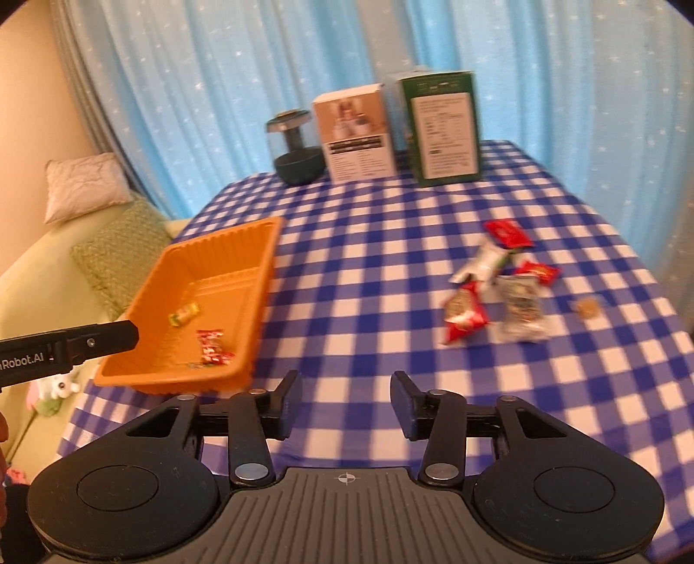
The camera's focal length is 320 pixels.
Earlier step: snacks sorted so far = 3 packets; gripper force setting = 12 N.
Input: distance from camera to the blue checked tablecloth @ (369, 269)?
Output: About 42.0 centimetres from the camera.
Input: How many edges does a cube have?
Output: 12 edges
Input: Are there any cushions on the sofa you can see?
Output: Yes, there are cushions on the sofa.
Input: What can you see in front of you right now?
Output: I see a table with a blue and white checked cloth, holding an orange bin with a couple of small wrapped items, a group of small packets, two boxes and a jar-like container, with light blue curtains behind and a pale sofa to the left.
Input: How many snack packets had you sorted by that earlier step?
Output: 3 packets
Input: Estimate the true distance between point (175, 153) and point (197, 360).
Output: I'd say 118.3 centimetres.
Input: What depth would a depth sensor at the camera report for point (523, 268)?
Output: Around 34.1 centimetres.
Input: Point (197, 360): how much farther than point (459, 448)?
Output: by 30.4 centimetres
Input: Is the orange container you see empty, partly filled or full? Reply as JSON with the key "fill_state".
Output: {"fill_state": "partly filled"}
